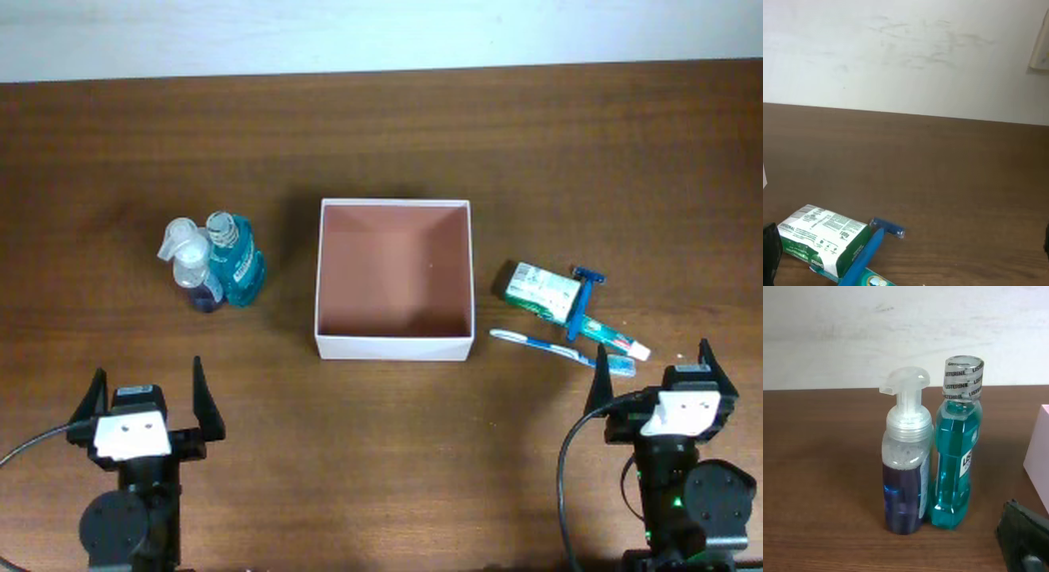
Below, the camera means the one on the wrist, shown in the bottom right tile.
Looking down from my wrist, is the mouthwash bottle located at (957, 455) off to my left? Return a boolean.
False

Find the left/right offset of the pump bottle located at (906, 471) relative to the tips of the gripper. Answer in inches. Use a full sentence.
The sideways correction needed to align the end effector with the pump bottle located at (906, 471) is 1.3 in to the right.

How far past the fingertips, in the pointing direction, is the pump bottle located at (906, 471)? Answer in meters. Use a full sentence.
The gripper's remaining advance to be level with the pump bottle located at (906, 471) is 0.127 m.

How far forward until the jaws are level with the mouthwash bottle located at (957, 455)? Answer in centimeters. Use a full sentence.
The along-axis distance from the fingertips to the mouthwash bottle located at (957, 455) works out to 13.3 cm.

